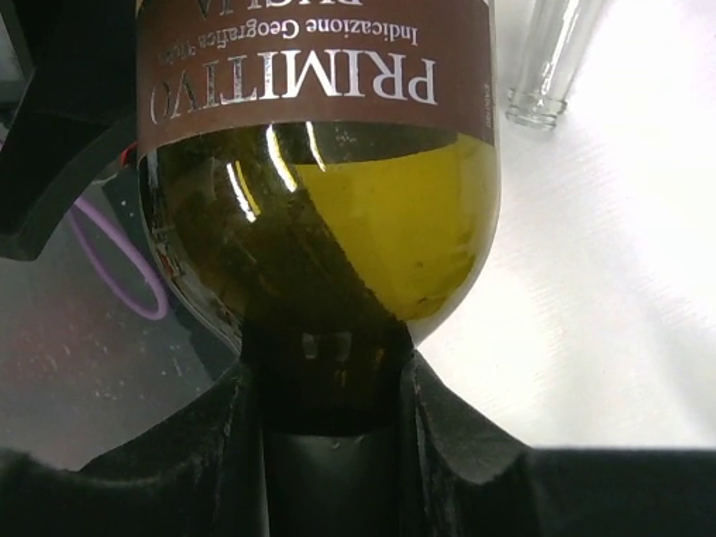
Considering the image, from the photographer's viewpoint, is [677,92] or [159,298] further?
[159,298]

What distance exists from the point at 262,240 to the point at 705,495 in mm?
73

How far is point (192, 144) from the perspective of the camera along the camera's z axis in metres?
0.091

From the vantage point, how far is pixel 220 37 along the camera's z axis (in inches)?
3.40

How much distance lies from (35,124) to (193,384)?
14.56 inches

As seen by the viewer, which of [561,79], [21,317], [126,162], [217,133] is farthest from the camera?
[21,317]

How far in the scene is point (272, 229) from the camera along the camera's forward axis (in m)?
0.091

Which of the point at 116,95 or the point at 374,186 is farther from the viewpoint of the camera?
the point at 116,95

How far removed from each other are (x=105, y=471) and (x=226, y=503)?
0.026 metres

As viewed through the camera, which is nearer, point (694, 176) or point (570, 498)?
point (570, 498)

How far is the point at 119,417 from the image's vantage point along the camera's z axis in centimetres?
51.8

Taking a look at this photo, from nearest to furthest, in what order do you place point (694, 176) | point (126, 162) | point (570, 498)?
point (570, 498)
point (694, 176)
point (126, 162)

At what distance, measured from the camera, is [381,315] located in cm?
9.9

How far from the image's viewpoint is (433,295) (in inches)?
3.97

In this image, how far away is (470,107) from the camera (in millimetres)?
93

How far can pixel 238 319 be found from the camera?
101 millimetres

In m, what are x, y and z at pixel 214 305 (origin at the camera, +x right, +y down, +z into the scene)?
(-0.026, 0.007, 0.101)

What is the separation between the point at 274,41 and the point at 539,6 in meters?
0.252

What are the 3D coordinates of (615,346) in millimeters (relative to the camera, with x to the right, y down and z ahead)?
(162, 49, 345)

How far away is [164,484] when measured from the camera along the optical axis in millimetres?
60

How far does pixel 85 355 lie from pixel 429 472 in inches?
20.19

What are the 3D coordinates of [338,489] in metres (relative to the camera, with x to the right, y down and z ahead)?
(-0.004, 0.041, 0.102)

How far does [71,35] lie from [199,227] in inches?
3.46
